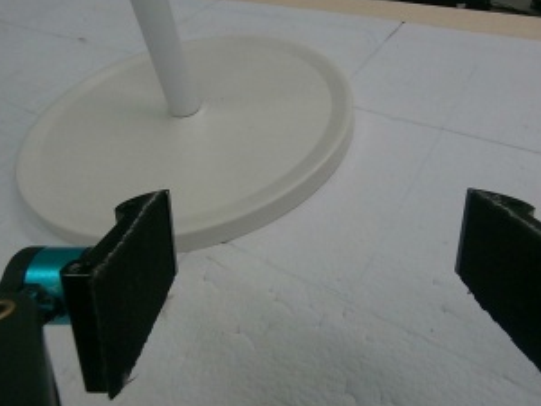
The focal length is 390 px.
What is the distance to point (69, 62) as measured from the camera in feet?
1.145

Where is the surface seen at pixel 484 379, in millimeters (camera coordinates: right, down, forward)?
(70, 58, 127)

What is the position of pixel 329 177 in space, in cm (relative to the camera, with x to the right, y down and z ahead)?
(3.0, -1.3, 20.2)

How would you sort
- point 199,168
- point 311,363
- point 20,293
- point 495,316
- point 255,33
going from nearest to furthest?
point 20,293
point 495,316
point 311,363
point 199,168
point 255,33

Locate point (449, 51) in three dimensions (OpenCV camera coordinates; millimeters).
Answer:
(129, -109, 278)

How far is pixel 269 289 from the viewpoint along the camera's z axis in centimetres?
16.1

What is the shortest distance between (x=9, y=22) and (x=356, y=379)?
526 mm

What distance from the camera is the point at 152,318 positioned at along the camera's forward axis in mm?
85

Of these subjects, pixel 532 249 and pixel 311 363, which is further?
pixel 311 363

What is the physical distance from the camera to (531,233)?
77 mm

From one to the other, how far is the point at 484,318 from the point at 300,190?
0.304 feet

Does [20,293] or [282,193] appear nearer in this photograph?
[20,293]

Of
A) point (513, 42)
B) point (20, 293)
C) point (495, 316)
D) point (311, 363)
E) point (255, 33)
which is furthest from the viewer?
point (255, 33)

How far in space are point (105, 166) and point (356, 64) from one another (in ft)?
0.604

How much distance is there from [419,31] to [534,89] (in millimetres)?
106

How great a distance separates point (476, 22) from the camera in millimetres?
316

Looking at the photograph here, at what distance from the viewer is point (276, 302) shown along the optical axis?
0.515 ft

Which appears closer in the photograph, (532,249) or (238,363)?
(532,249)

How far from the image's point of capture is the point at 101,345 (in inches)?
2.60

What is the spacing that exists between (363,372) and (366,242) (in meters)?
0.056

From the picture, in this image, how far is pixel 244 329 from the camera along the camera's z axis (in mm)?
150

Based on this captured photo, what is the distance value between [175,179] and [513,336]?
0.160 metres

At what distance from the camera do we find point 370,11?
1.136ft
